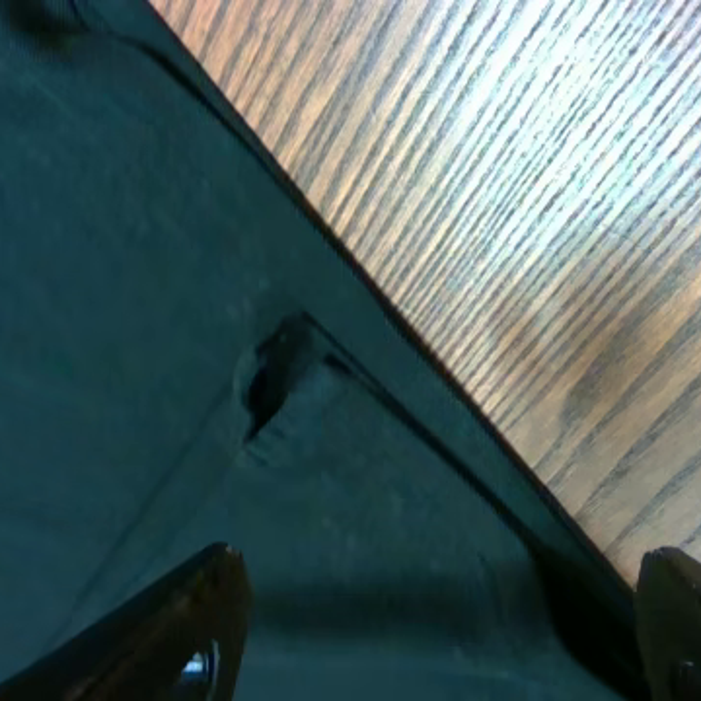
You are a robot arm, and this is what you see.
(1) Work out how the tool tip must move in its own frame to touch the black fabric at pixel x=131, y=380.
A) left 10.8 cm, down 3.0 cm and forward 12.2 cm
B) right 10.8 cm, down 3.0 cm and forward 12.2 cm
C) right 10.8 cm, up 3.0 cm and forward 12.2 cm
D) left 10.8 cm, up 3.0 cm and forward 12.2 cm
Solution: A
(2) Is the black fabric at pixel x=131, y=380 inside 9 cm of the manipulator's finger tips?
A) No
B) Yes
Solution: A
